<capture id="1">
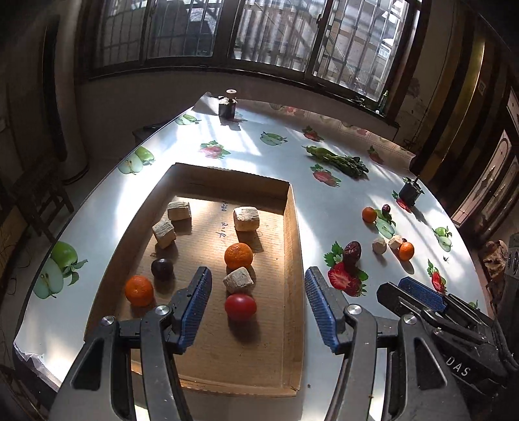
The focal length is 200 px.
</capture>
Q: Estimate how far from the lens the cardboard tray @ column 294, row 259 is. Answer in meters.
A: 0.238
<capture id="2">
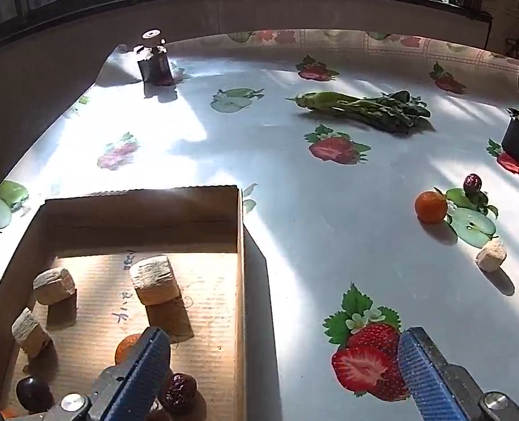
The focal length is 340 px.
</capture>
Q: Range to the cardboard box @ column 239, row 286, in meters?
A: 0.222
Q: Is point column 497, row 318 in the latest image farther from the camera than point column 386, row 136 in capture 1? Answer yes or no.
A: No
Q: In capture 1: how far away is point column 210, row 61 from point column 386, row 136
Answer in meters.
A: 1.402
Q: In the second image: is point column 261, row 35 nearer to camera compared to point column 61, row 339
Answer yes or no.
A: No
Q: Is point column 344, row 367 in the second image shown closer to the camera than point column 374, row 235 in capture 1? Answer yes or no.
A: Yes
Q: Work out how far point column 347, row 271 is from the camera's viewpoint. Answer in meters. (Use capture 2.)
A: 0.263
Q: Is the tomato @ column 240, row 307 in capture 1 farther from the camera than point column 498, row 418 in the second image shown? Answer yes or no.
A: Yes
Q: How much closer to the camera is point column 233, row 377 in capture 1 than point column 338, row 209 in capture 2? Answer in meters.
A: 0.166
